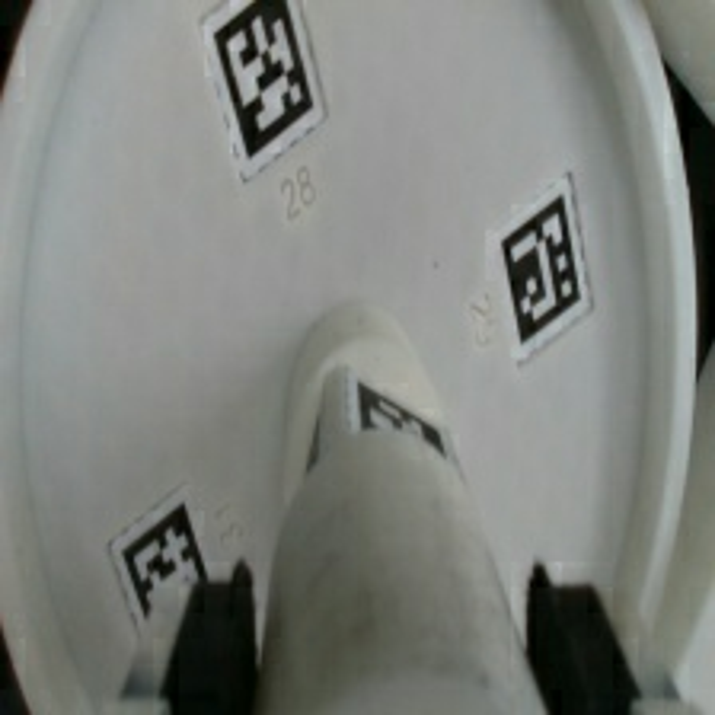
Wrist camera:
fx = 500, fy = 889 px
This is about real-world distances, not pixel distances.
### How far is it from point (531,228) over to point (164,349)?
approx. 11.3 cm

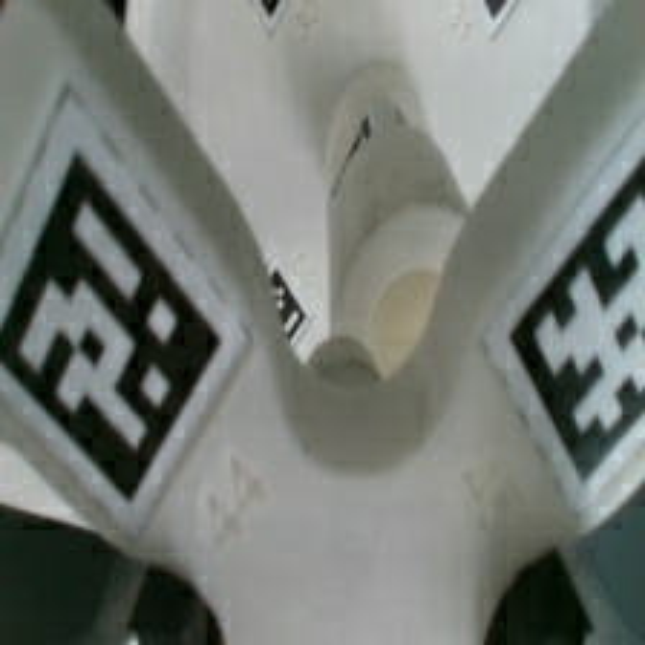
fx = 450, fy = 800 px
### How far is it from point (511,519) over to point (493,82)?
approx. 14.8 cm

